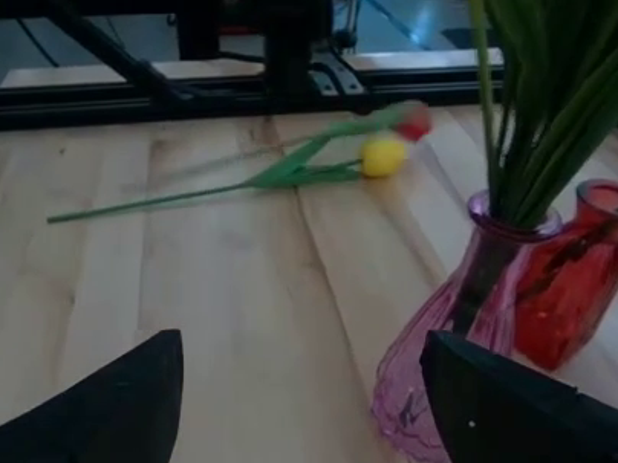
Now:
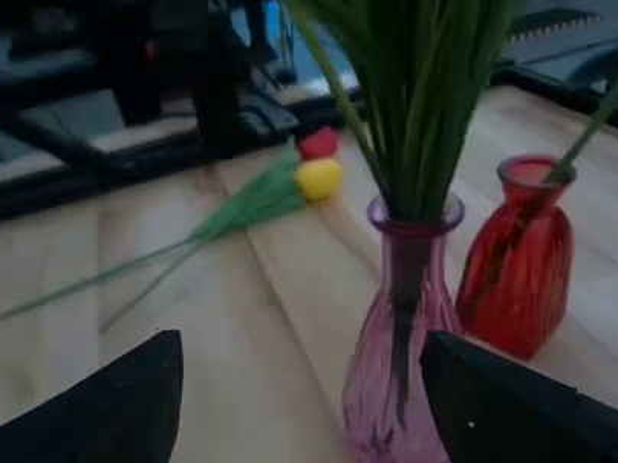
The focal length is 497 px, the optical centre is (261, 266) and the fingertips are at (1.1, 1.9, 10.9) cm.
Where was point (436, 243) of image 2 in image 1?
[523, 248]
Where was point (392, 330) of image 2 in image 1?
[454, 316]
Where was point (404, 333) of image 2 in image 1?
[466, 322]
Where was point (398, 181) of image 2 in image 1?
[512, 183]
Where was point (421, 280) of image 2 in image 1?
[497, 277]
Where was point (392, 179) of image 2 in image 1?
[505, 180]
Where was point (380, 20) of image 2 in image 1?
[555, 31]
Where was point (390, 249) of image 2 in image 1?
[478, 243]
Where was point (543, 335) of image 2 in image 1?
[571, 352]
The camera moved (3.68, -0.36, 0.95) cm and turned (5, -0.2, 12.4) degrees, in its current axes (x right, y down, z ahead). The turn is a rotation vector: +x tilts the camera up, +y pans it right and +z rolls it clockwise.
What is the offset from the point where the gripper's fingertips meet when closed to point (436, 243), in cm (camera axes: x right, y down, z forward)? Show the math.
Same point in image 1: (523, 248)
Lens distortion: small
Without the rotation = (523, 248) rotated by (-5, 0.2, -12.4) degrees = (519, 235)
Parallax in x = 519 - 436 = 83 px
Pixels from centre = 519 - 261 = 258 px
Depth = (focal length · move right - pixels from centre · move ahead) / parallax = (497 · 3.68 - 258 · 0.95) / 83 = (1828.96 - 245.1) / 83 = 1583.86 / 83 = 19.1 cm
Right of the camera = (x - centre x) · depth / focal length = (436 - 261) · 19.1 / 497 = 6.7 cm
Down from the camera = (y - centre y) · depth / focal length = (243 - 266) · 19.1 / 497 = -0.9 cm
From the fingertips = (right, down, depth) - fingertips = (6.7, -0.9, 19.1) - (1.1, 1.9, 10.9) = (5.6, -2.8, 8.2) cm
Would the fingertips close on that exact spot? no
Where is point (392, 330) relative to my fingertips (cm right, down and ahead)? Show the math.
Same point in image 1: (454, 316)
Lens distortion: small
Without the rotation = (454, 316) rotated by (-5, 0.2, -12.4) degrees = (469, 317)
Parallax in x = 469 - 392 = 77 px
Pixels from centre = 469 - 261 = 208 px
Depth = (focal length · move right - pixels from centre · move ahead) / parallax = (497 · 3.68 - 208 · 0.95) / 77 = (1828.96 - 197.6) / 77 = 1631.36 / 77 = 21.2 cm
Right of the camera = (x - centre x) · depth / focal length = (392 - 261) · 21.2 / 497 = 5.6 cm
Down from the camera = (y - centre y) · depth / focal length = (330 - 266) · 21.2 / 497 = 2.7 cm
From the fingertips = (right, down, depth) - fingertips = (5.6, 2.7, 21.2) - (1.1, 1.9, 10.9) = (4.5, 0.8, 10.3) cm
Would the fingertips close on that exact spot? no
